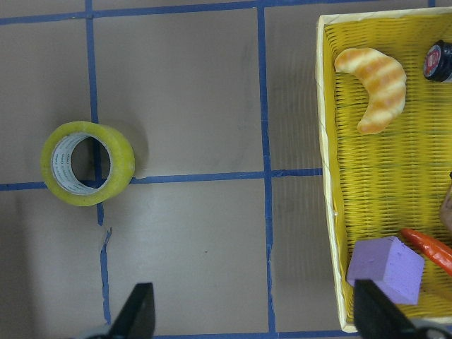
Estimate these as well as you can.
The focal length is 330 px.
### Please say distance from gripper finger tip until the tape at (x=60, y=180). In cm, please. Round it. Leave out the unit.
36

